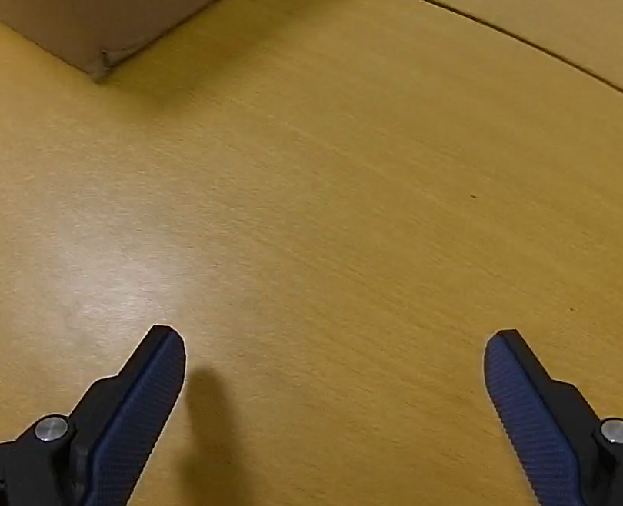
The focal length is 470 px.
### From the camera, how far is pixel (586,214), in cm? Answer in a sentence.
From where the picture was taken, pixel (586,214) is about 15.9 cm away.

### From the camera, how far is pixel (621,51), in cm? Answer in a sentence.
From where the picture was taken, pixel (621,51) is about 20.3 cm away.

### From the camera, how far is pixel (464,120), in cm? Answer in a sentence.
From where the picture was taken, pixel (464,120) is about 18.1 cm away.

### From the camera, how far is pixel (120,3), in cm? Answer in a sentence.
From where the picture was taken, pixel (120,3) is about 17.1 cm away.

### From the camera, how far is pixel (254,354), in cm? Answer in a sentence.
From where the picture was taken, pixel (254,354) is about 14.0 cm away.

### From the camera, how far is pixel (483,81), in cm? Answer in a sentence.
From where the picture was taken, pixel (483,81) is about 19.2 cm away.

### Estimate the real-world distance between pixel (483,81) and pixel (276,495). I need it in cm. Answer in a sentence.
The distance separating pixel (483,81) and pixel (276,495) is roughly 18.4 cm.

